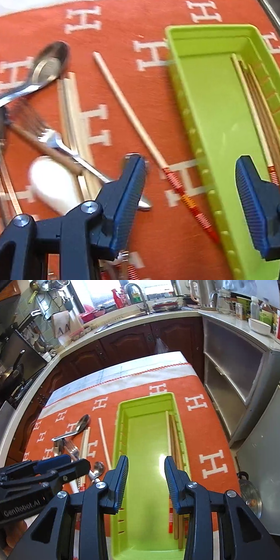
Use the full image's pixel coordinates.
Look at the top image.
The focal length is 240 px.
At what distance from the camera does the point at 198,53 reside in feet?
0.875

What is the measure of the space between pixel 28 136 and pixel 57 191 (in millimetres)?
65

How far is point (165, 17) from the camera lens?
291 millimetres

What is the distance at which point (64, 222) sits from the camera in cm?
7.9

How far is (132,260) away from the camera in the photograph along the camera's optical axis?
20.4 centimetres

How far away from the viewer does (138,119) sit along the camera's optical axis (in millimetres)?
245

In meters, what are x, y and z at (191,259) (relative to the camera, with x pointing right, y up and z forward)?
(0.042, -0.115, 0.206)

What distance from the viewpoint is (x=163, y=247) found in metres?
0.209

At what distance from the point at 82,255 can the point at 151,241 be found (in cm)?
15.8

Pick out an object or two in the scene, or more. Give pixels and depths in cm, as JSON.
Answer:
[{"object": "lime green utensil tray", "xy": [221, 124], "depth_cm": 24.8}, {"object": "white spoon", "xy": [55, 182], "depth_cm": 20.4}, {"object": "fork", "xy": [41, 128], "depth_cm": 23.1}, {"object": "loose chopstick", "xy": [133, 118], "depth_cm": 24.1}]

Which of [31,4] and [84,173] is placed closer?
[84,173]

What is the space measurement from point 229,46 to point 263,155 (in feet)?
0.458

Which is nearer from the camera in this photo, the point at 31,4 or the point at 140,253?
the point at 140,253

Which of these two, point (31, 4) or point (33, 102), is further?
point (31, 4)

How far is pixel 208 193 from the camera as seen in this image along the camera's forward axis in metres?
0.217

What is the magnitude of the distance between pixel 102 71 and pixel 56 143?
0.304ft

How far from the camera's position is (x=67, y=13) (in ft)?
0.921

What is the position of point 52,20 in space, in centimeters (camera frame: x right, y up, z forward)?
(-12.3, 14.7, 27.5)
